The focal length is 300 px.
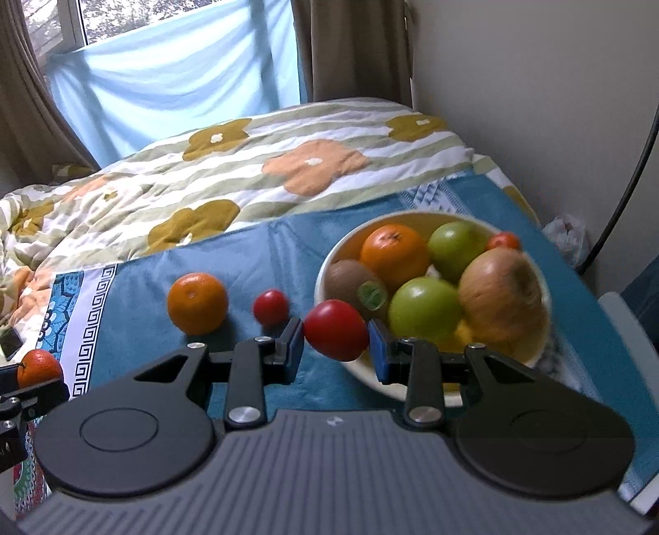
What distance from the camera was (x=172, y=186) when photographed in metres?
0.860

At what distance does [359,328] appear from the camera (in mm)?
135

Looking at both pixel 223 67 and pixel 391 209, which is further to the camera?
pixel 223 67

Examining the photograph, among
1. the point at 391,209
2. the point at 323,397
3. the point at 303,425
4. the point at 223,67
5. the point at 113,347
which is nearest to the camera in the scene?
the point at 303,425

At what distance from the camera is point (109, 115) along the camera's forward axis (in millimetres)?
1138

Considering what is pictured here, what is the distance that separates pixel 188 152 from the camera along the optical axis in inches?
39.97

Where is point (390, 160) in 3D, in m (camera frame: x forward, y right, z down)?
(0.818, 0.159, -0.257)

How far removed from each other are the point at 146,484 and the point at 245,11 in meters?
1.603

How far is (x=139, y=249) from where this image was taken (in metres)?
0.670

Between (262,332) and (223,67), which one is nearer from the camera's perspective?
(262,332)

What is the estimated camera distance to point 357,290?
0.225 m

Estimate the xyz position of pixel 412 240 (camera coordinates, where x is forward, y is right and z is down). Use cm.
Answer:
(25.0, 6.6, -1.0)

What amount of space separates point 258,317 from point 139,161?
3.676 ft

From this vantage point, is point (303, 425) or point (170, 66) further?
point (170, 66)

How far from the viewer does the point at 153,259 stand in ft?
1.129

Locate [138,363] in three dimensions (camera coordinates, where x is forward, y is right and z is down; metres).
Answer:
(0.238, -0.188, 0.107)

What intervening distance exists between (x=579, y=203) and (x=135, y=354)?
0.982 meters

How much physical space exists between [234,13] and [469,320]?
154.5 cm

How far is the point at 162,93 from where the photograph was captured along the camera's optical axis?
1.188m

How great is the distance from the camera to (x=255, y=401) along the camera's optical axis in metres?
0.063

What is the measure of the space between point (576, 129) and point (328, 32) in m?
1.060

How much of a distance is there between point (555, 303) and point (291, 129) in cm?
97.3

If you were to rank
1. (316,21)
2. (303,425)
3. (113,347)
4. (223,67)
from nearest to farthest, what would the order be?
(303,425)
(113,347)
(316,21)
(223,67)
